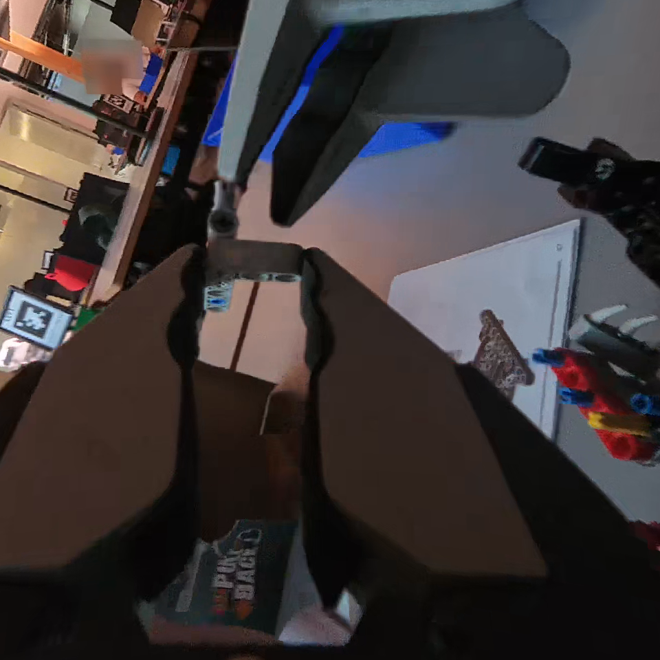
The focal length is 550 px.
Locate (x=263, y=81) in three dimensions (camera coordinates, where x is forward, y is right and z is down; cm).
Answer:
(11.7, -1.6, -5.4)

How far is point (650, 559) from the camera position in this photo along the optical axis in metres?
0.073

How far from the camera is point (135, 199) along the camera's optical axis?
1959mm

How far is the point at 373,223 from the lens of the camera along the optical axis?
0.398 metres

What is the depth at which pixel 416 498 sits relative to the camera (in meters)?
0.075

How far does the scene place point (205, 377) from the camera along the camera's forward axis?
41.6cm

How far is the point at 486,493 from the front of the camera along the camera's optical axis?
77mm

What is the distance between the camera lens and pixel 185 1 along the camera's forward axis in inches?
165.53

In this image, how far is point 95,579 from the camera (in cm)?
6.2

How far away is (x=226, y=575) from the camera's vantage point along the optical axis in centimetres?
32.8

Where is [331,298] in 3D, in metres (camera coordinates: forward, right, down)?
(0.113, -0.001, -0.007)
